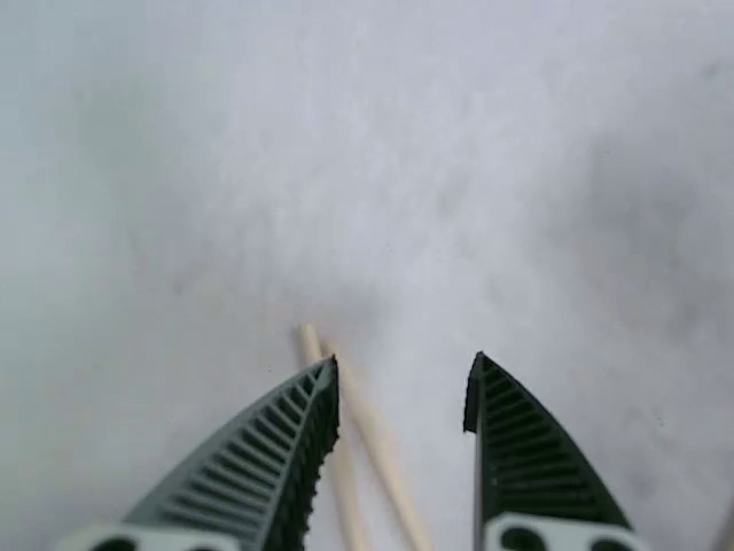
When the point at <266, 483> and the point at <161, 37> are compared by camera distance, the farther is the point at <161, 37>.
The distance from the camera to the point at <443, 77> comes out to 164 mm.
The point at <707, 274> and the point at <161, 37> sit about 185 mm from each other.
